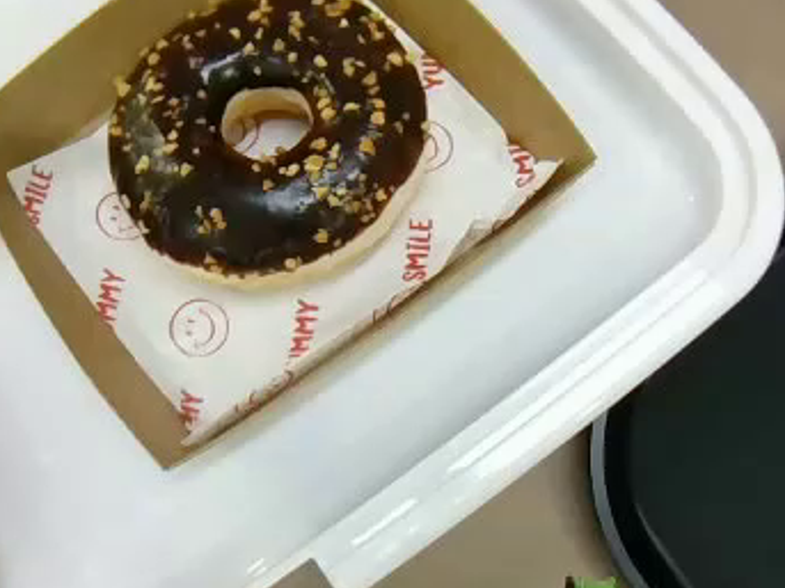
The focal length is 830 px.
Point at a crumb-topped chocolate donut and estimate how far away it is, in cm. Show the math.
Position in the image: (239, 218)
Endpoints: (128, 207), (413, 65)
Span in pixels = √((413 - 128)² + (207 - 65)²) = 318 px
Actual span ≈ 9.0 cm
Depth = focal length · actual span / span in pixels = 830 · 9.0 / 318 = 23.5 cm
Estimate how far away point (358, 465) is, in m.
0.239
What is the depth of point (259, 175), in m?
0.217
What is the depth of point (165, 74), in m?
0.226
